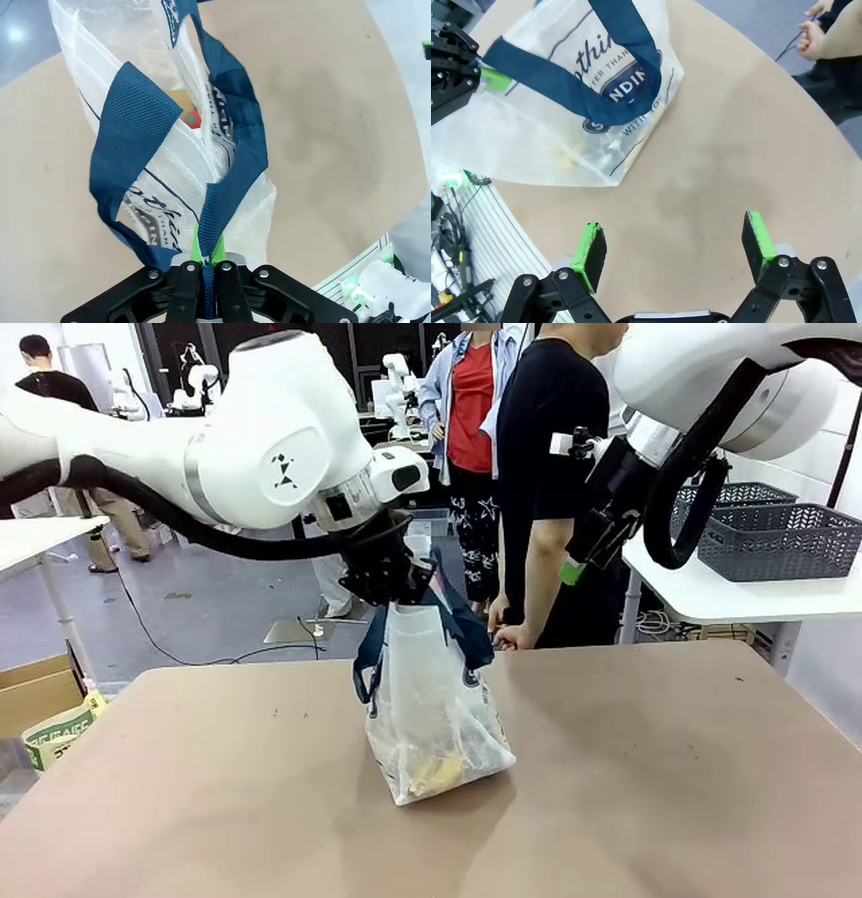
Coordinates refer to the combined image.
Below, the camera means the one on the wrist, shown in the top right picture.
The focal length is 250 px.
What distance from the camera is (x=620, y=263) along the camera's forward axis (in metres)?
0.437

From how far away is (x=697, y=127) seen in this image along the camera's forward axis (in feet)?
1.402

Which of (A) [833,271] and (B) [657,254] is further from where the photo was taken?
(B) [657,254]

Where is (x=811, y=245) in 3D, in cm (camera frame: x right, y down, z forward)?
(30.2, 13.8, 35.1)

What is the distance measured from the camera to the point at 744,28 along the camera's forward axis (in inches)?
52.79

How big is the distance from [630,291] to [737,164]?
12.01 inches

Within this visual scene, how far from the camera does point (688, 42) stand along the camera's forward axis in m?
0.447

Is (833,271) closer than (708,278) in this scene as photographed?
Yes

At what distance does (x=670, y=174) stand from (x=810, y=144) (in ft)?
0.866

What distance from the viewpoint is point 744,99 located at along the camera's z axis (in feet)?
1.339

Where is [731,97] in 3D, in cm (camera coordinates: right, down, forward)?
(16.1, -13.0, 41.5)

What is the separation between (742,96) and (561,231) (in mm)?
430

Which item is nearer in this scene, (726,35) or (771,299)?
(771,299)

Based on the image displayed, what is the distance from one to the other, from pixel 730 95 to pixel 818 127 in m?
0.180

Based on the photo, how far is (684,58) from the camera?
1.462 ft

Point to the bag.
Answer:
(566, 128)

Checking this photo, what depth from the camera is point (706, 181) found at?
0.413 m

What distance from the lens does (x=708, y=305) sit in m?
0.385
